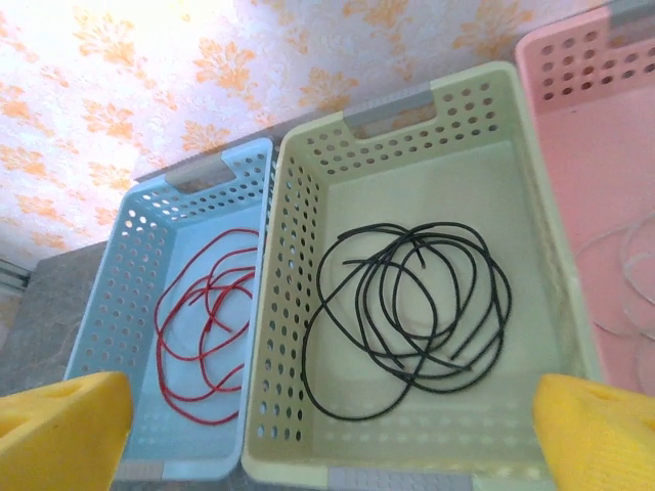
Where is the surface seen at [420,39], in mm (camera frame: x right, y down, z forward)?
(72, -165, 322)

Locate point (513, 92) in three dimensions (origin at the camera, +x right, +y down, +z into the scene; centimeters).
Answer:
(13.5, -11.1, 29.5)

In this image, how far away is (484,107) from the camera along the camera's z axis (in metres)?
0.339

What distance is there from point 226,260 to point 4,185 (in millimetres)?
300

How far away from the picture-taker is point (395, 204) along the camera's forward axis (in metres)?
0.390

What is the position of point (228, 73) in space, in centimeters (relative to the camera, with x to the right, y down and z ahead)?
(-9.1, -14.9, 35.0)

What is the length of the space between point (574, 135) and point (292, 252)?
26.5 cm

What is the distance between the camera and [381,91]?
1.201 feet

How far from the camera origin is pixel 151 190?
0.460m

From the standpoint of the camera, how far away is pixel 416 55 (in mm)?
334

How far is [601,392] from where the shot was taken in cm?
7.9

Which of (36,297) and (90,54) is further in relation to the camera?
(36,297)

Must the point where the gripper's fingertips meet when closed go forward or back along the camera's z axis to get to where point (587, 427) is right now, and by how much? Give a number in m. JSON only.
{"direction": "back", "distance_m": 0.018}

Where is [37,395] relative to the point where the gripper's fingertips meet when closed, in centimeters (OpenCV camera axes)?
(-5.8, -0.5, -1.6)

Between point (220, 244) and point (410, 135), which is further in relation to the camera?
point (220, 244)

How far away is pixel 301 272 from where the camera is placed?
1.196 feet

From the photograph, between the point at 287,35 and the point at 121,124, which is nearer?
the point at 287,35

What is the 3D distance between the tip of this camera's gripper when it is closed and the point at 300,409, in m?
0.246

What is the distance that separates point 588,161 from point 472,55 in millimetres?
130

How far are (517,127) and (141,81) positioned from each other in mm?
324

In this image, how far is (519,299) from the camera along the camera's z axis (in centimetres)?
30.1

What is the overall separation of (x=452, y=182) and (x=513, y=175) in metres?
0.052

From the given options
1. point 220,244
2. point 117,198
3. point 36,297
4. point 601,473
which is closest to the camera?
point 601,473

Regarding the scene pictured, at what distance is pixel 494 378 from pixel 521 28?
27.0cm

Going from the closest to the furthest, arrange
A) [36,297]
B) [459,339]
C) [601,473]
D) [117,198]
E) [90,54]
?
[601,473] < [459,339] < [90,54] < [117,198] < [36,297]

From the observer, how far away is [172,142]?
0.424 m

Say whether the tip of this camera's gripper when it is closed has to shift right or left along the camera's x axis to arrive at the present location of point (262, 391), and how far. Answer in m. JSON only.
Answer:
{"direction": "left", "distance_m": 0.049}
